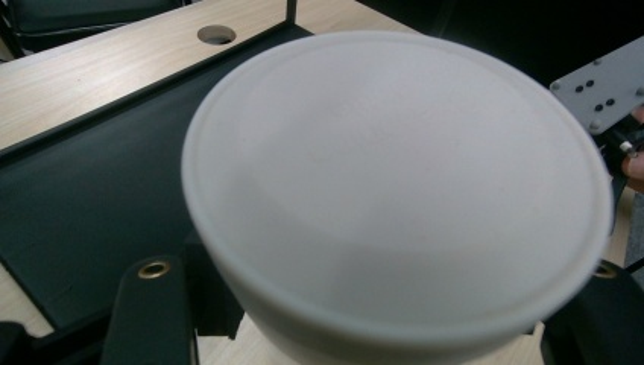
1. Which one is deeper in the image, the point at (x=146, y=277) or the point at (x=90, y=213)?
The point at (x=90, y=213)
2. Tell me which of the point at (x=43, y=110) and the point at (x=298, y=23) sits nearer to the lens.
The point at (x=43, y=110)
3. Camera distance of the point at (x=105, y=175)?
0.266 m
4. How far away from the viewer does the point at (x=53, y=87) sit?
0.318 m
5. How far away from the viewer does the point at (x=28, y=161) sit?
0.262 m
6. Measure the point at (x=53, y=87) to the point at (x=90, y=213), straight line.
0.164 m
